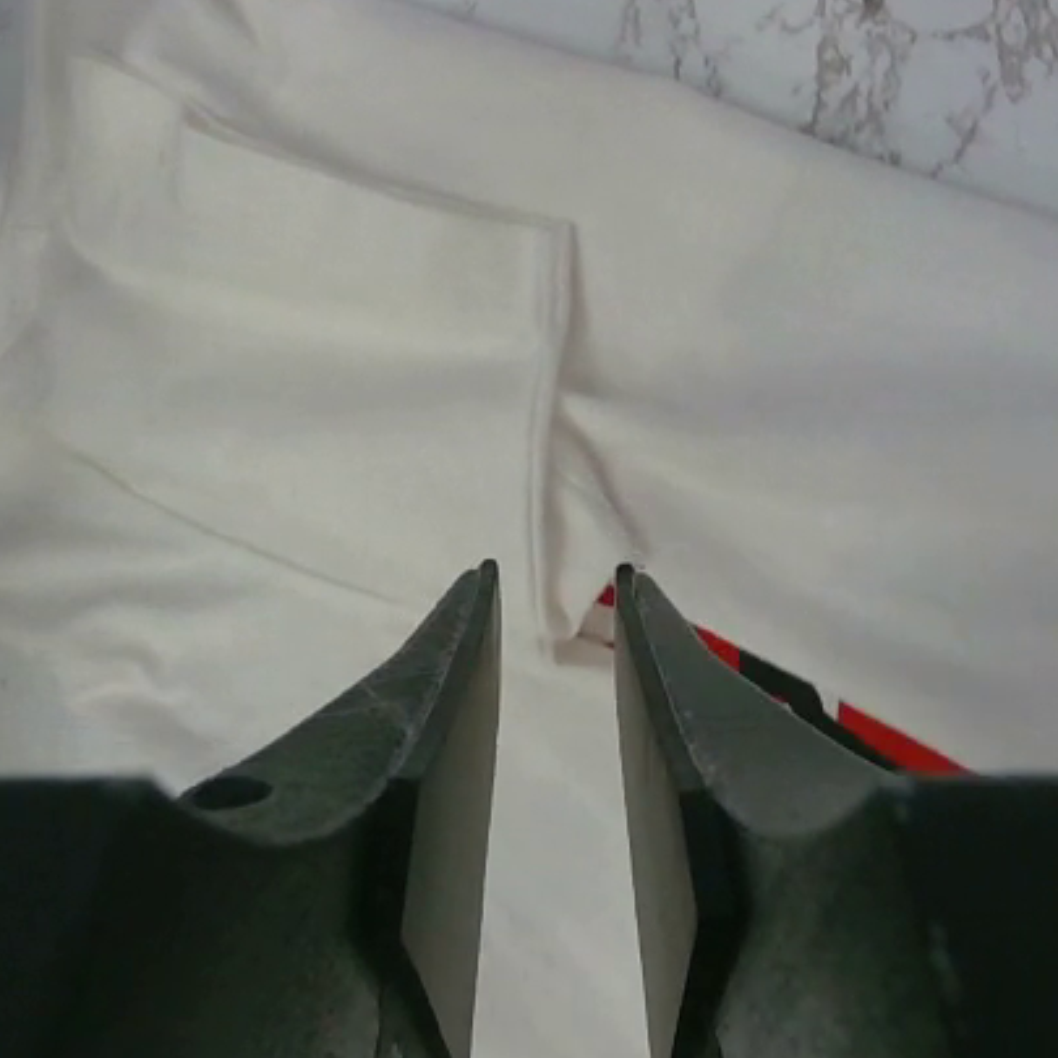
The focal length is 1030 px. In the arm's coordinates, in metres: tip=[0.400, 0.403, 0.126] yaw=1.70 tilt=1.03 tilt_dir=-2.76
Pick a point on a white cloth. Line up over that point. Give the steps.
White cloth: at (348, 296)
Where the gripper would land: (732, 587)
Error right in the image ≈ -0.110 m
Error up in the image ≈ 0.084 m
Image right, in the arm's axes = (cos(yaw), sin(yaw)) = (cos(1.70), sin(1.70)) = (-0.129, 0.992)
Image up, in the arm's axes = (-sin(yaw), cos(yaw)) = (-0.992, -0.129)
Move = error right * image right + error up * image up = -0.110 * (-0.129, 0.992) + 0.084 * (-0.992, -0.129) = (-0.069, -0.120) m
Goal = tip + move = (0.400, 0.403) + (-0.069, -0.120) = (0.331, 0.283) m
Distance to move = sqrt((-0.069)^2 + (-0.120)^2) = 0.138 m
Lined up to begin with (within 0.02 m)? 0.138 >= 0.02, so no
